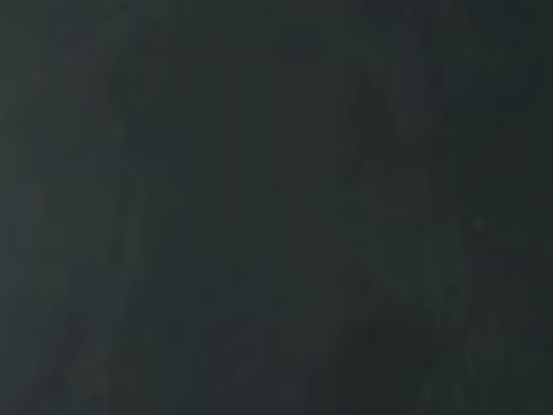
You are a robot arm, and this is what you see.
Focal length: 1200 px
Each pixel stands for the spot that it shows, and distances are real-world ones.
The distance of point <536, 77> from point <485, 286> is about 0.061 meters.
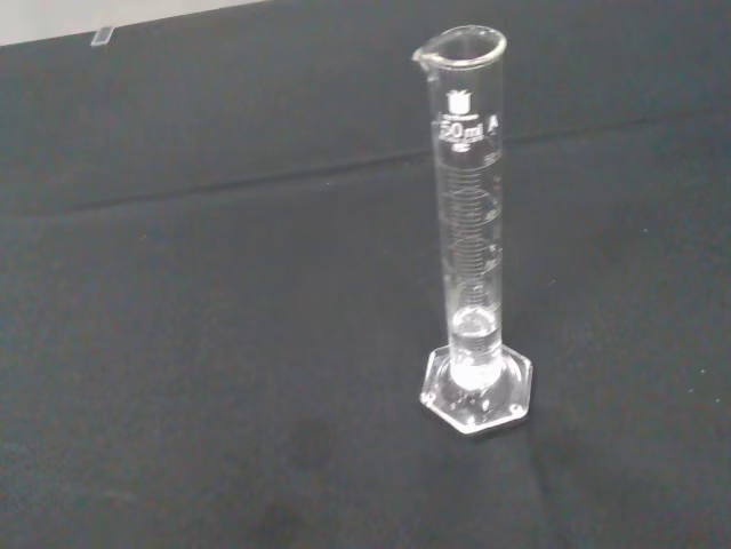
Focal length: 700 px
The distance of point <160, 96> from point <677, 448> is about 0.536 meters.
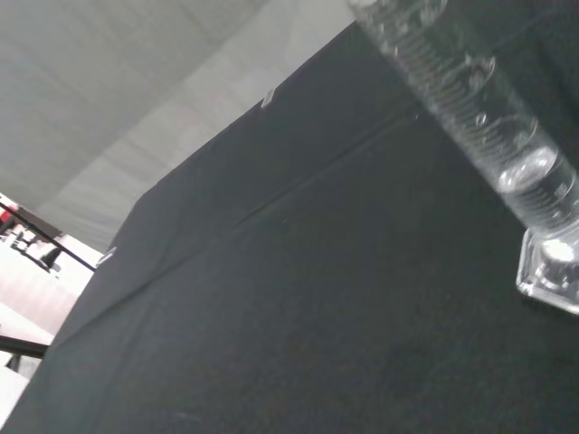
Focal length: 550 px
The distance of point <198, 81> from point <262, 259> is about 1.532 meters.
